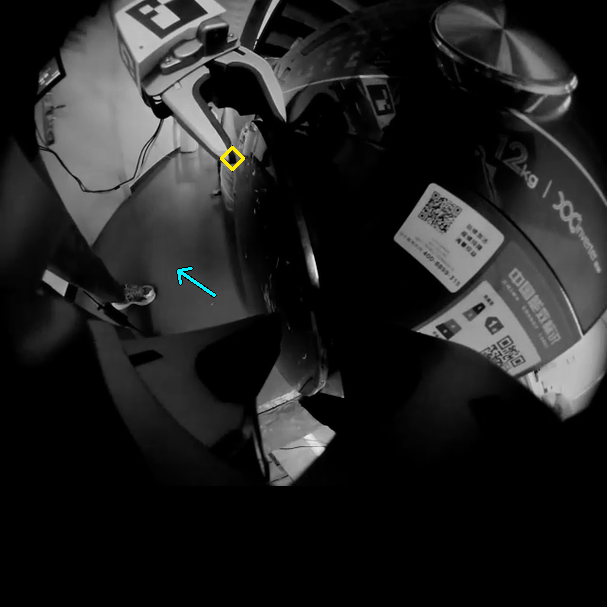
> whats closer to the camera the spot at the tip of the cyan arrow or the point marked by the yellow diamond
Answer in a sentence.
Between the spot at the tip of the cyan arrow and the point marked by the yellow diamond, the lens is nearest to the point marked by the yellow diamond.
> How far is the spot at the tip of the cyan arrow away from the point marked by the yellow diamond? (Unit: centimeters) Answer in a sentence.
In the real scene, the spot at the tip of the cyan arrow and the point marked by the yellow diamond are separated by 88.7 cm, point to point.
